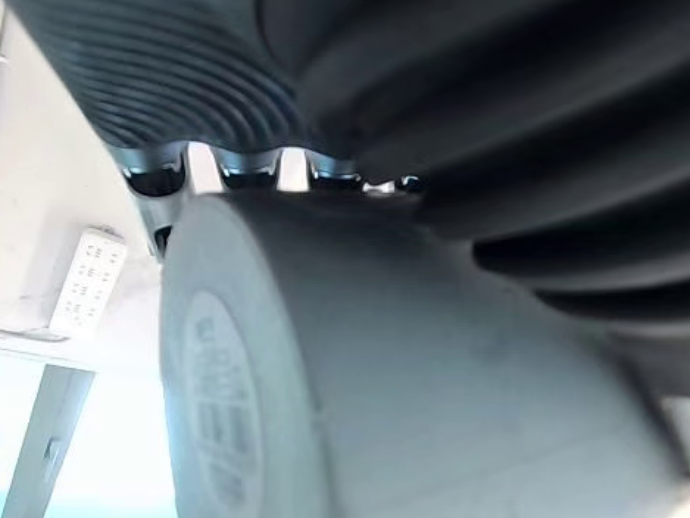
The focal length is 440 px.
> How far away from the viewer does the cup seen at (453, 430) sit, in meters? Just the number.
0.063
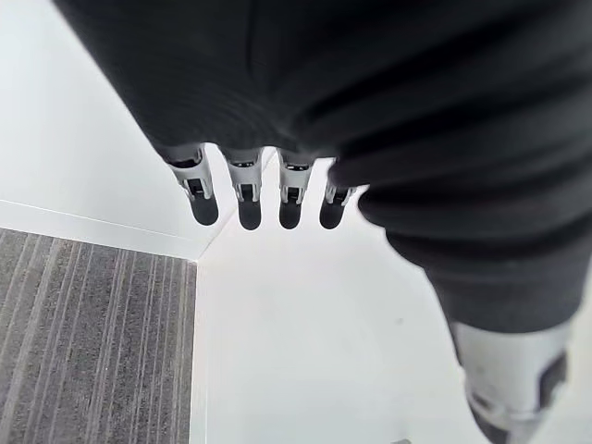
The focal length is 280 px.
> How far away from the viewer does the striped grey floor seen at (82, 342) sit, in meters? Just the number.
0.498
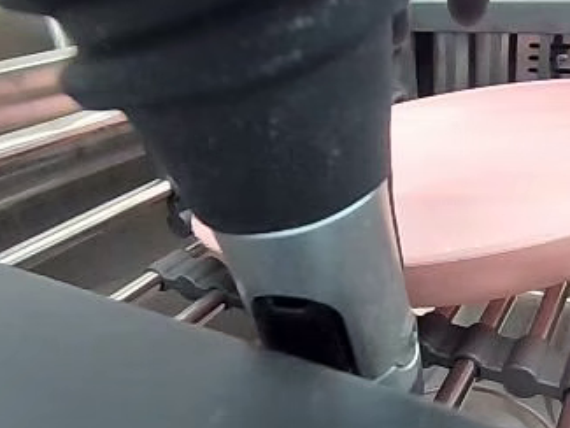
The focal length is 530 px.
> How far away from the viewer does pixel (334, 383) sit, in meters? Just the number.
0.057
